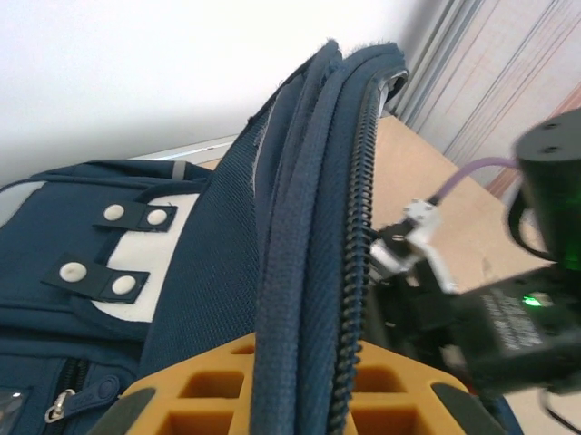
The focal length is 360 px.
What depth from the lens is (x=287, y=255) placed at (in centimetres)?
6.7

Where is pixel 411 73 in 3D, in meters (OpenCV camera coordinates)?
(0.251, -0.284, 0.707)

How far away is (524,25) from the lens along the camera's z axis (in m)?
0.548

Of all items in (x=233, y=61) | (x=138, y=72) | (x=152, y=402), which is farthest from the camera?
(x=233, y=61)

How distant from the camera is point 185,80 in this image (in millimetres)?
468

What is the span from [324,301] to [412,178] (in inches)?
21.63

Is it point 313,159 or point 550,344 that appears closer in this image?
point 313,159

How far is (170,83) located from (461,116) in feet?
1.725

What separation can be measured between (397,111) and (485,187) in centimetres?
23.8

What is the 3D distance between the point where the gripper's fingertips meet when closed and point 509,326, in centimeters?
13.1

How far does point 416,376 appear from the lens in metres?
0.066

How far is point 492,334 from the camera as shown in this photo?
0.168 m

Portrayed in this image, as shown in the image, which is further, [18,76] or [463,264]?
[463,264]

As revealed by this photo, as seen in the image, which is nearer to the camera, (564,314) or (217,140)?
(564,314)

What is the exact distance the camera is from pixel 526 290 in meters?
0.177

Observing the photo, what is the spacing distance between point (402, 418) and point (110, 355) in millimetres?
263

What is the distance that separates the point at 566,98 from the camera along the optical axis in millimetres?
535

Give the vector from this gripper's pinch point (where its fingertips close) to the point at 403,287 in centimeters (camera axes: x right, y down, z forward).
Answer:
(6.4, 0.6, 10.3)

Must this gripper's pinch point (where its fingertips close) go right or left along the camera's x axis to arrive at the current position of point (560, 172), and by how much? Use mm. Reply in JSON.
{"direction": "right", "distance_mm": 109}

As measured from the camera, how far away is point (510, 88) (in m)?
0.588

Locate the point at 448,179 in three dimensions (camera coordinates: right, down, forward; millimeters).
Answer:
(266, -58, 581)

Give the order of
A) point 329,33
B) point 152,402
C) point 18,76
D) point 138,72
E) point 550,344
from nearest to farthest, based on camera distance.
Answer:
point 152,402 → point 550,344 → point 18,76 → point 138,72 → point 329,33

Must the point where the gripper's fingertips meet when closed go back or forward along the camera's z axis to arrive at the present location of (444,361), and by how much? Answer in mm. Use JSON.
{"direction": "forward", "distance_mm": 82}

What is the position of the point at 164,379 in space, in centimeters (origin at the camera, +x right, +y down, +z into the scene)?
(-2.3, 3.1, 6.7)

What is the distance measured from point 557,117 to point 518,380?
129 millimetres

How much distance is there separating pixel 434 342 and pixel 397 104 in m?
0.668

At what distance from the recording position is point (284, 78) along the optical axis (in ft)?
1.885
